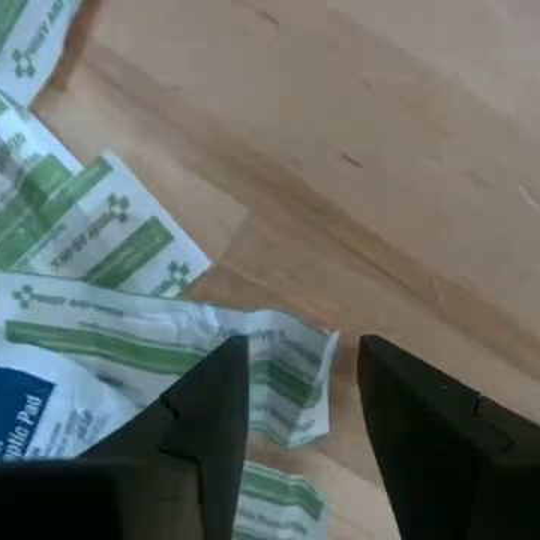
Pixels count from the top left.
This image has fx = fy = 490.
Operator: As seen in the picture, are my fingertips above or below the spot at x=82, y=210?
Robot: The fingertips appear below the spot at x=82, y=210 in the picture.
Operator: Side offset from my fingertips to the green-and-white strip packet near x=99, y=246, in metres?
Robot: Estimate: 0.048 m to the left.
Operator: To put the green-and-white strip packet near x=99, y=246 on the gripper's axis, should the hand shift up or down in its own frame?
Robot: Go up.
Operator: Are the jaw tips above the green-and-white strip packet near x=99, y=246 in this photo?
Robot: No.
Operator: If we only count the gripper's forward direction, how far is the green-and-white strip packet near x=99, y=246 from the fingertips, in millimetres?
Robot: Roughly 10 mm ahead of the tips.
